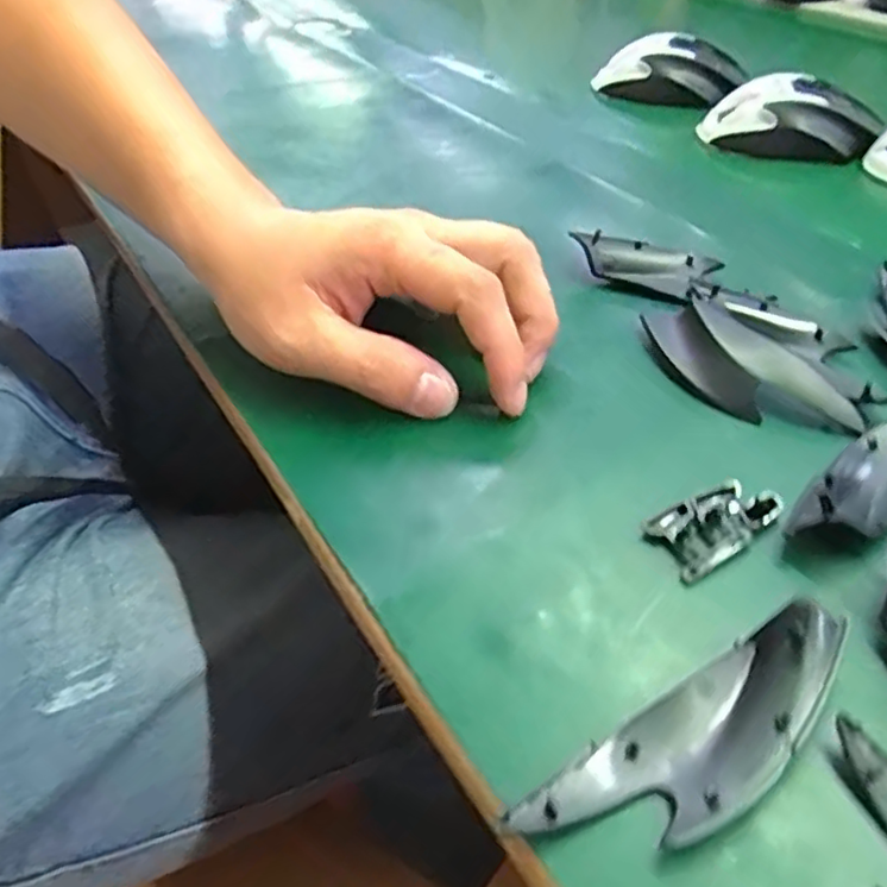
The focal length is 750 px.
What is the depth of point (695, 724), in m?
0.179
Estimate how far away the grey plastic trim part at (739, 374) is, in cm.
30.0
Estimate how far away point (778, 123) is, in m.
0.476
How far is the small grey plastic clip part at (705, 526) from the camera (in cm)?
24.9
